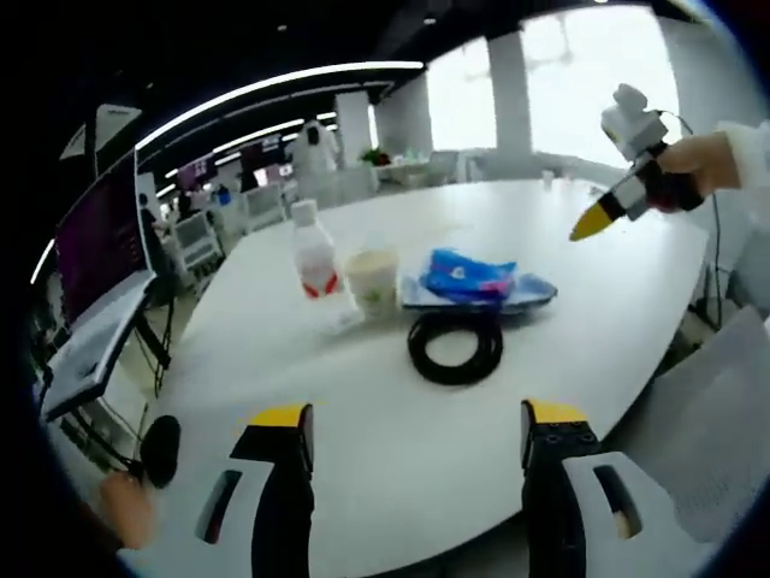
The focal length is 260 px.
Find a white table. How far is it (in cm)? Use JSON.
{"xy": [397, 470], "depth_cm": 17.9}
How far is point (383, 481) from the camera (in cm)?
17.1
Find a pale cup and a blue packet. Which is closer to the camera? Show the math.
Pale cup: pixel (374, 281), depth ≈ 31.2 cm
Blue packet: pixel (471, 275), depth ≈ 36.9 cm
Compare the depths: 31.2 < 36.9
Answer: pale cup
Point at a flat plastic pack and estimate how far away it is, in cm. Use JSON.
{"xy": [528, 292], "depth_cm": 33.2}
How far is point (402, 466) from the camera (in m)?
0.182
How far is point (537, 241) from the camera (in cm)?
54.2
